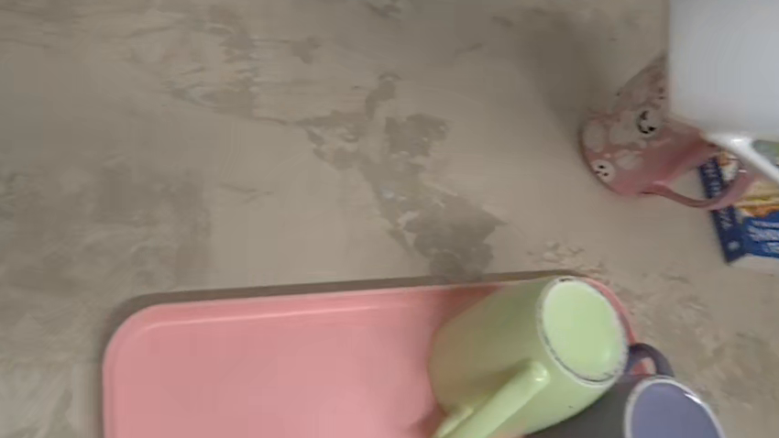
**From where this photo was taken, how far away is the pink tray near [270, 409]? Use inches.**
about 14.4 in

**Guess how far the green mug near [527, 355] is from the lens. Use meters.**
about 0.329 m

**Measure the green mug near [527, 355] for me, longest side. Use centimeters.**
about 12.1 cm

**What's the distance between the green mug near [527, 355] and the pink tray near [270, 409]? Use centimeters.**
about 15.0 cm

